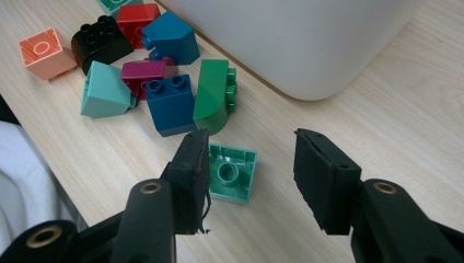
* **which nearer the green curved brick at (x=217, y=90) vs the red block at (x=137, y=14):** the green curved brick
* **max dimension of the green curved brick at (x=217, y=90):** 5.4 cm
* **the green curved brick at (x=217, y=90) physical width:** 2.6 cm
* **the small green square plastic brick at (x=108, y=99) z distance from camera:** 17.3 cm
